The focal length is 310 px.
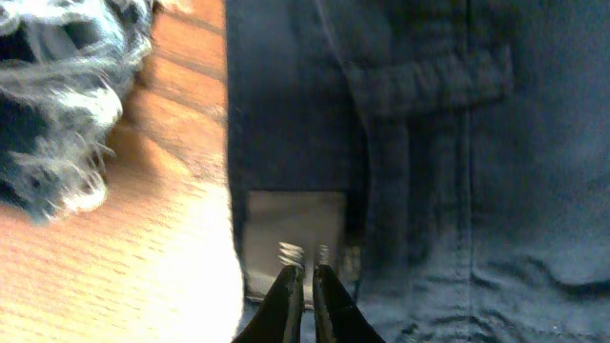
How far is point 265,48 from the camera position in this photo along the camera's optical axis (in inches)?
3.59

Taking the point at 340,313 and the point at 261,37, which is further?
the point at 261,37

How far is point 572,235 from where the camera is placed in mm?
99

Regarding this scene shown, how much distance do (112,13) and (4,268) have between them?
0.102 metres

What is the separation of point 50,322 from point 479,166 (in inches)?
6.42

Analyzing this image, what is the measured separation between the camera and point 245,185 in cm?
10.0

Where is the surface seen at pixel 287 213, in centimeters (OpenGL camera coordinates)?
(-0.7, -1.4, -10.1)

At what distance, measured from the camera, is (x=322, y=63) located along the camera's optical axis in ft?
0.302

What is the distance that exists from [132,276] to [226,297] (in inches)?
1.34

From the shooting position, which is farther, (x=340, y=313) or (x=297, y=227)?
(x=297, y=227)

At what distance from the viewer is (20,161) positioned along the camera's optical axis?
79 mm

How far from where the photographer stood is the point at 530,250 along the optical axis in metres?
0.101

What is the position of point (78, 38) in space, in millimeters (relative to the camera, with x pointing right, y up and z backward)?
(-57, 33, -76)

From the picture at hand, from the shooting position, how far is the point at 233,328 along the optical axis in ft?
0.364

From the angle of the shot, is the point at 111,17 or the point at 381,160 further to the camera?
the point at 381,160

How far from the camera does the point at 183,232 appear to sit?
4.10 inches
